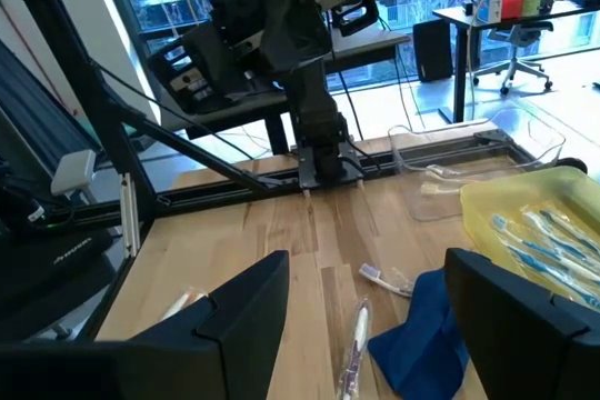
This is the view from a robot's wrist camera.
What is the two-direction offset between the gripper axis and the toothbrush at (558, 278)? Use centimetres. Leave out the unit. Count right and up as positive.
25.0, -18.1
Report the distance the toothbrush at (558, 278) lies ahead of the fingertips along the gripper's heading. Use centimetres. Leave out the unit.
27.1
